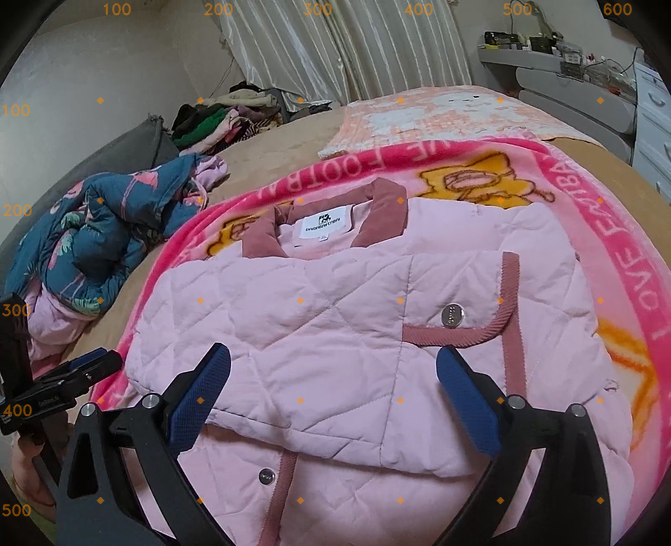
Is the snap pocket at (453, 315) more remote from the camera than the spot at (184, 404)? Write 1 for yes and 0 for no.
1
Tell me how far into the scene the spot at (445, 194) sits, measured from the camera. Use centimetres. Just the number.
34.4
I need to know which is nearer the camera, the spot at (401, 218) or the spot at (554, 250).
spot at (554, 250)
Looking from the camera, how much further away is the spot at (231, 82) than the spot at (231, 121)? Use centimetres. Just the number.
33.9
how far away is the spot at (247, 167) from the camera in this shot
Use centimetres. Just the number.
90.3
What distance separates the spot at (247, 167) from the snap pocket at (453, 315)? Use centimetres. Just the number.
97.0
